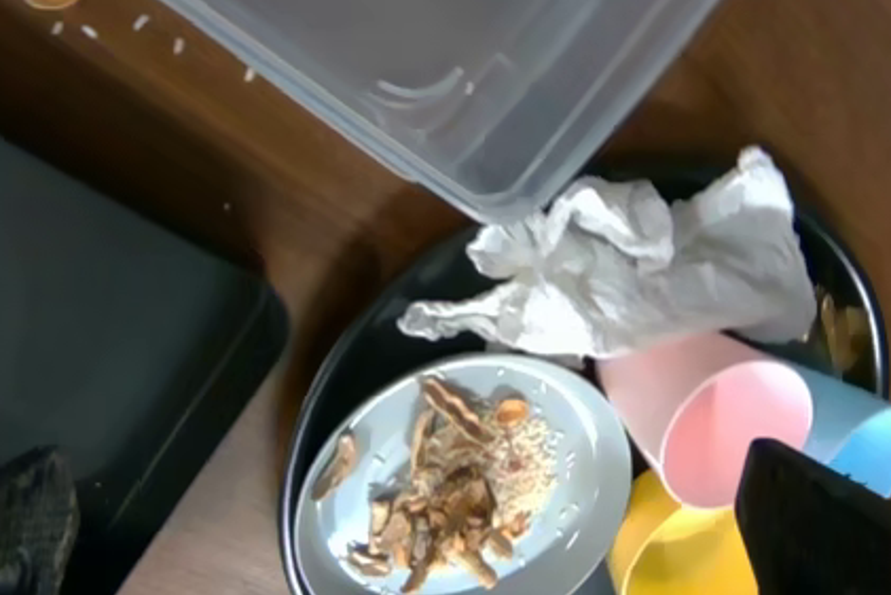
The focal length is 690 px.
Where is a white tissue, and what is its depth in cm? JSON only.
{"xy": [629, 269], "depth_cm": 32.3}
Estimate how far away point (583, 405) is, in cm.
36.8
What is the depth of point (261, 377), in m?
0.308
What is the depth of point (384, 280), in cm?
33.7
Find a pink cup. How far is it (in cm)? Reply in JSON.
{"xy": [752, 405], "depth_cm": 33.2}
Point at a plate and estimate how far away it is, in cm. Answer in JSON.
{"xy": [564, 545], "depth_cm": 40.1}
